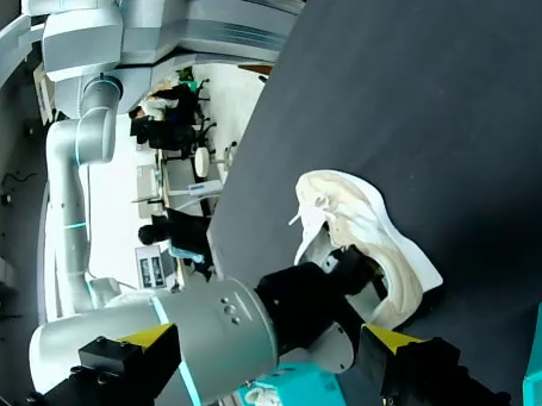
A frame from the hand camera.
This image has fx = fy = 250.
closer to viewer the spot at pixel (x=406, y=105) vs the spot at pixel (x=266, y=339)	spot at pixel (x=266, y=339)
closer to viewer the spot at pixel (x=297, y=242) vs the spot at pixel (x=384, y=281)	spot at pixel (x=384, y=281)
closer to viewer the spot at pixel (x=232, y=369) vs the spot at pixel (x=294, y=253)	spot at pixel (x=232, y=369)
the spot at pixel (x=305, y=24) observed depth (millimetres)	444
